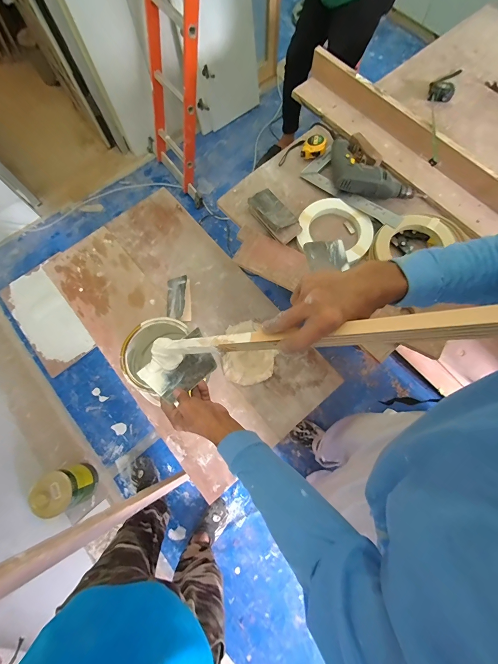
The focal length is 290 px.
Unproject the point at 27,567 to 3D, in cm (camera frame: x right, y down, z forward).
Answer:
(-27.5, 29.3, 36.0)

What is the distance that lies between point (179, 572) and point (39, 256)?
1.801 m

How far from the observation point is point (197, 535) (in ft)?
3.864

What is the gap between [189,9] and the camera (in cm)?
111.6

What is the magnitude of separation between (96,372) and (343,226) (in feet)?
4.492

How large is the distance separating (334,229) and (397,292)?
0.522 m

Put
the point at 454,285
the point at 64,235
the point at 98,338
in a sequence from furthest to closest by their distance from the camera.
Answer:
the point at 64,235 → the point at 98,338 → the point at 454,285

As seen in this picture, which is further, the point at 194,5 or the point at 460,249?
the point at 194,5

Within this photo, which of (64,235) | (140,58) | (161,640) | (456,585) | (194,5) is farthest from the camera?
(64,235)

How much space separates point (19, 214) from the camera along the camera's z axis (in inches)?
65.99

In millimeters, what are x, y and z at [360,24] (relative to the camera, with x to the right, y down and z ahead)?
(449, -1237, 1164)

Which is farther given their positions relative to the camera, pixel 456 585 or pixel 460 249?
pixel 460 249

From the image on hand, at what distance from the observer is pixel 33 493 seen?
1.122 m

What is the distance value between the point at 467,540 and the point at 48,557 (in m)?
0.497

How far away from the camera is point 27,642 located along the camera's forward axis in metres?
0.813

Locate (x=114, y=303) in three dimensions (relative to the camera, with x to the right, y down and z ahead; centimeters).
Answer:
(-40.9, -8.6, 88.0)

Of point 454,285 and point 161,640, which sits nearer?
point 454,285

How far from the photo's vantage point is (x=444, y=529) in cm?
24.3

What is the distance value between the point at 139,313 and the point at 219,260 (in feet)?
0.960

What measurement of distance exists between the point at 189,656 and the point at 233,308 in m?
0.728

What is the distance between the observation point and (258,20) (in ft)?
5.678

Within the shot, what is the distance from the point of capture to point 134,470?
1319mm

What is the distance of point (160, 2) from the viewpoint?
1.210 m
